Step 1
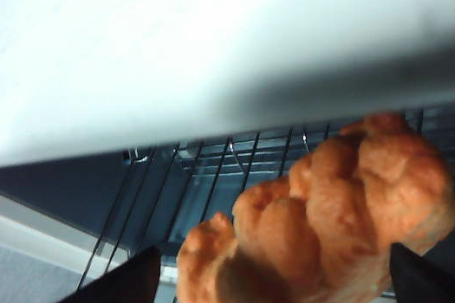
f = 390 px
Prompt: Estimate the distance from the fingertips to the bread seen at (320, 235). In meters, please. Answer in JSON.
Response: {"answer_m": 0.015}

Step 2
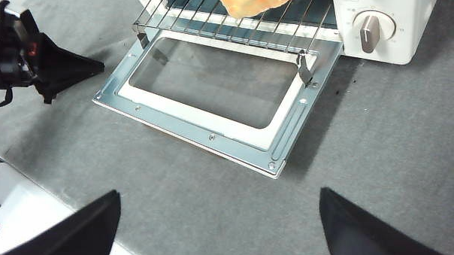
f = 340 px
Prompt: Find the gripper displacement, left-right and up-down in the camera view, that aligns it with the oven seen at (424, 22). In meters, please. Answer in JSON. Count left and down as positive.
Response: {"left_m": -0.194, "down_m": -0.040}

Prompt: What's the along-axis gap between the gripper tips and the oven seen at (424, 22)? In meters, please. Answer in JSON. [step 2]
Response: {"answer_m": 0.230}

